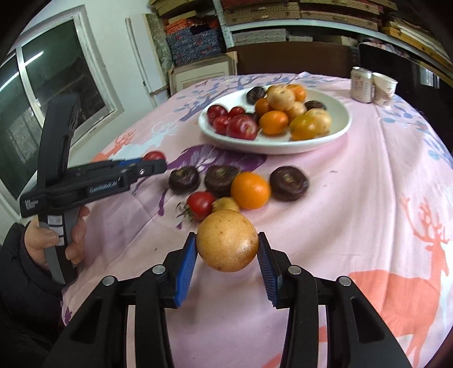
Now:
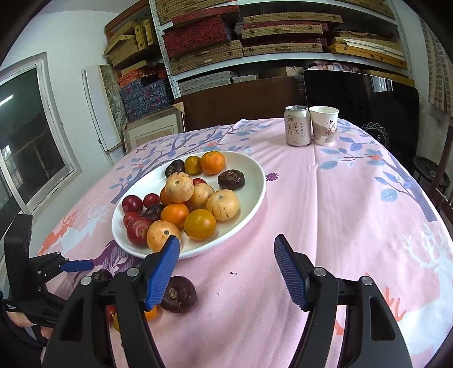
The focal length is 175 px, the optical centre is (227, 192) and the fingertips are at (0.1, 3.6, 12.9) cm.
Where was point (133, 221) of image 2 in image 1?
[234, 119]
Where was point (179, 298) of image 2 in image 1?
[297, 181]
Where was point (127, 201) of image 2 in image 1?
[214, 109]
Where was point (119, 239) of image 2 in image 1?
[214, 135]
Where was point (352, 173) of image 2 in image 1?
[406, 131]
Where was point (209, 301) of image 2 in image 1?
[319, 191]
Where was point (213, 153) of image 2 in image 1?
[296, 86]
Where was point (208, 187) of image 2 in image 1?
[301, 106]
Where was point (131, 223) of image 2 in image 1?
[234, 120]
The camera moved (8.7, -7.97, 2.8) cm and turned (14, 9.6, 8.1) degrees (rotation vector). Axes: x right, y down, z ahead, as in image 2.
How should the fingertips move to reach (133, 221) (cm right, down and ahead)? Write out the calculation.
Same point in image 1: (234, 119)
Lens distortion: too large to triangulate
Depth ≈ 20.4 cm
Right of the camera ≈ -12.4 cm
Down from the camera ≈ 3.7 cm
From the fingertips = (right, down, depth) − fingertips = (-12.4, 3.7, 20.4) − (0.1, 3.6, 12.9) = (-12.5, 0.1, 7.5) cm
Between the fingers? no
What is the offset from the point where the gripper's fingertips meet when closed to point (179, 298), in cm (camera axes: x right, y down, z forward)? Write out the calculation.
Same point in image 1: (297, 181)
Lens distortion: too large to triangulate
Depth ≈ 14.1 cm
Right of the camera ≈ -4.6 cm
Down from the camera ≈ 10.1 cm
From the fingertips = (right, down, depth) − fingertips = (-4.6, 10.1, 14.1) − (0.1, 3.6, 12.9) = (-4.7, 6.5, 1.2) cm
Between the fingers? no
